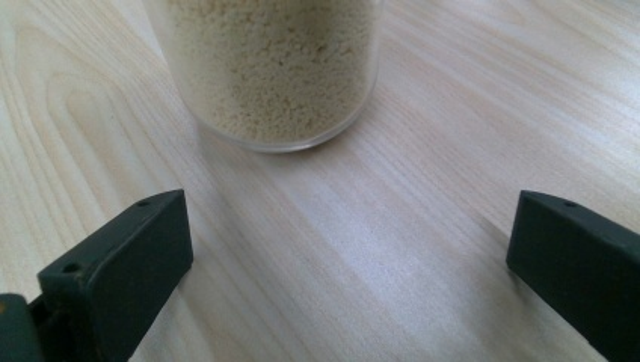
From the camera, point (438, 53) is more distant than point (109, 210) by 3.0 cm.
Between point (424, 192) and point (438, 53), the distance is 6.1 cm.
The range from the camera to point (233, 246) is 8.9 cm.
